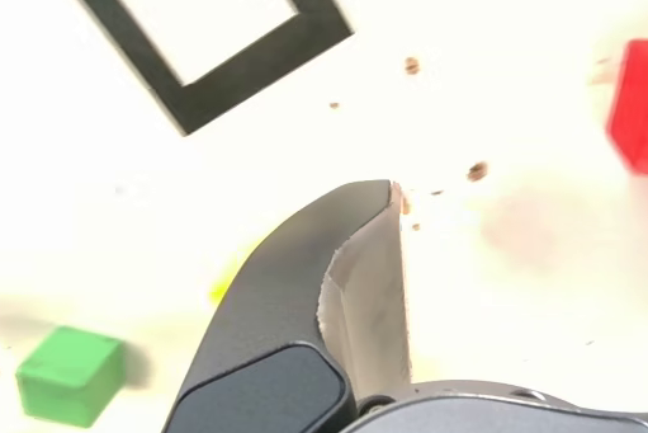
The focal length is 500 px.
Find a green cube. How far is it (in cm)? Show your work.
Position in the image: (74, 373)
Endpoints: (60, 422), (80, 330)
Span in the image = √((80 - 60)² + (422 - 330)²) = 94 px
Physical span ≈ 5.4 cm
Depth = focal length × physical span / span in the image = 500 × 5.4 / 94 = 28.7 cm
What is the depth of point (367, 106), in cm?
21.7
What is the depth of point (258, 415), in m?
0.07
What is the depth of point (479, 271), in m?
0.26
